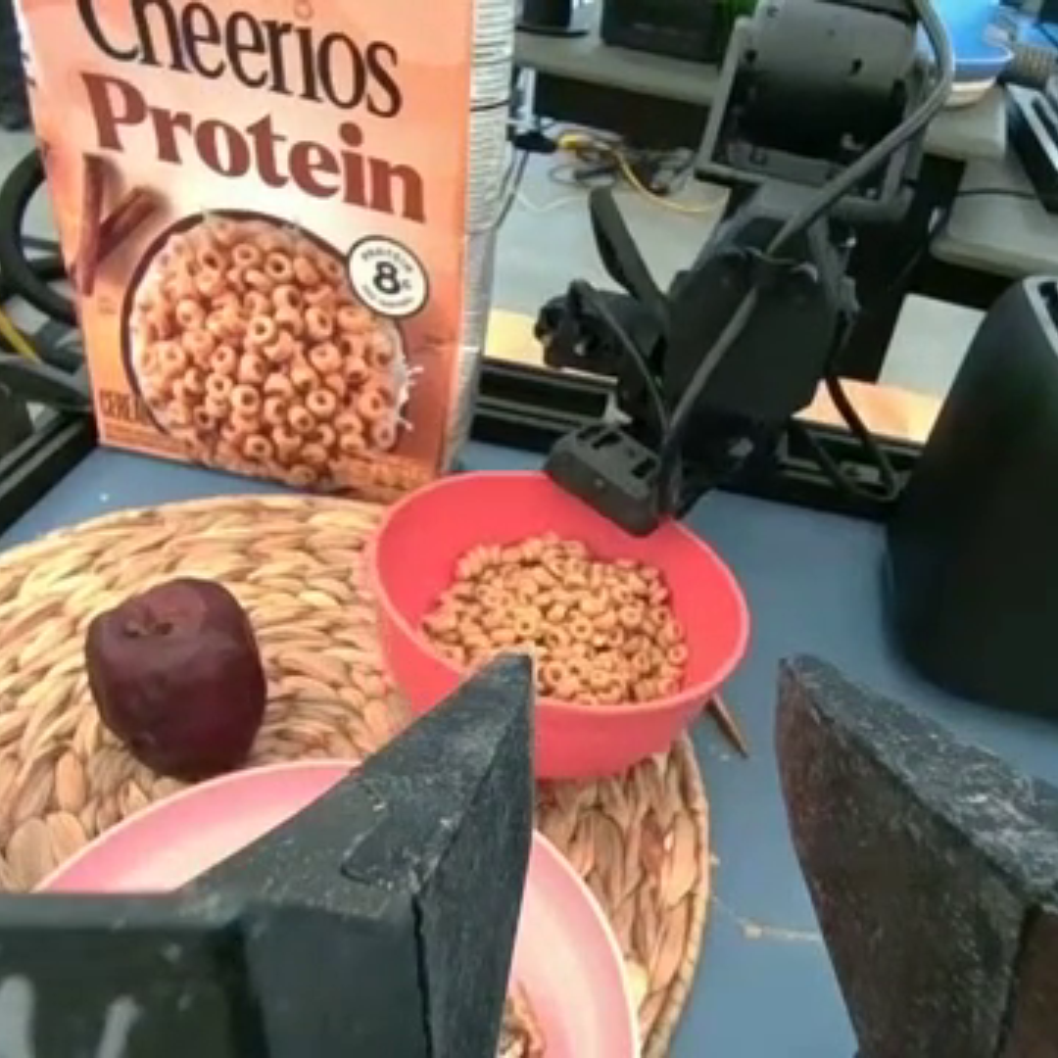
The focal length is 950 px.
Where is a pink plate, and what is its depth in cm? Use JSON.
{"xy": [201, 824], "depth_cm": 32.6}
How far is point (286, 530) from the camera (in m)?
0.488
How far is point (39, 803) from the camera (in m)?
0.351
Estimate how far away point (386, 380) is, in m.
0.484
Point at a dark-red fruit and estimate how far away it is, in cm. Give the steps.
Location: (174, 659)
Edges: (149, 592), (209, 773)
Size in pixels = sqrt((209 - 149)**2 + (773 - 592)**2) = 191 px
Real size ~ 6.9 cm
Depth = focal length * real size / size in pixels = 950 * 6.9 / 191 = 34.3 cm
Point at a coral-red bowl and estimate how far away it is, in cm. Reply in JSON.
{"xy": [474, 509], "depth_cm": 42.1}
